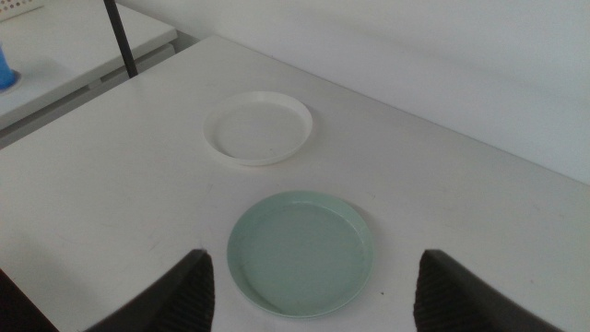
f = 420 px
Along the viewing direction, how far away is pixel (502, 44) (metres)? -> 0.577 m
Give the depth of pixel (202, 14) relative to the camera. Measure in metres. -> 0.942 m
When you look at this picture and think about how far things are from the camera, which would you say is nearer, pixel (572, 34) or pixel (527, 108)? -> Pixel (572, 34)
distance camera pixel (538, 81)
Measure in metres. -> 0.573 m
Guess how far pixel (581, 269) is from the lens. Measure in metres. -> 0.508 m
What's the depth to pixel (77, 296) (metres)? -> 0.502 m
